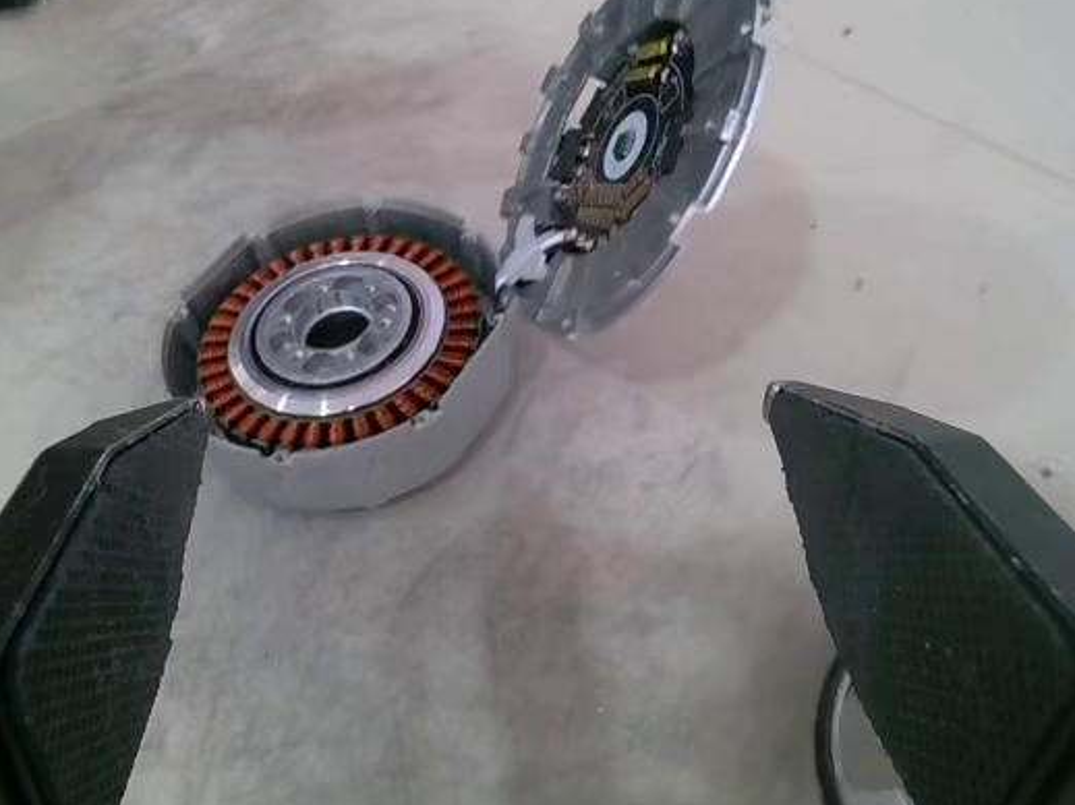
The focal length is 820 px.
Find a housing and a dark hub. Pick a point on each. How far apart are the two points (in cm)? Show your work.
Housing: pixel (719, 85), depth: about 15.8 cm
Dark hub: pixel (332, 336), depth: about 22.5 cm
Offset across the image: about 9.5 cm
Depth offset = 22.5 - 15.8 = 6.7 cm
Distance = sqrt(offset across the image^2 + depth offset^2) = sqrt(9.5^2 + 6.7^2) = 11.6 cm
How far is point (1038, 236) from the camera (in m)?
0.23
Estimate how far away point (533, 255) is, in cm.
19.8
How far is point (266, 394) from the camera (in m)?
0.21
